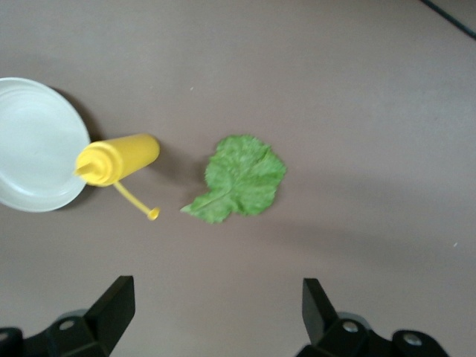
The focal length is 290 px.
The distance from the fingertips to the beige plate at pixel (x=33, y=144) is 428 millimetres.
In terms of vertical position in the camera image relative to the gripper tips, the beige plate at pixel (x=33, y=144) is further up.
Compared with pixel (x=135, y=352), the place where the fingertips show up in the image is higher.
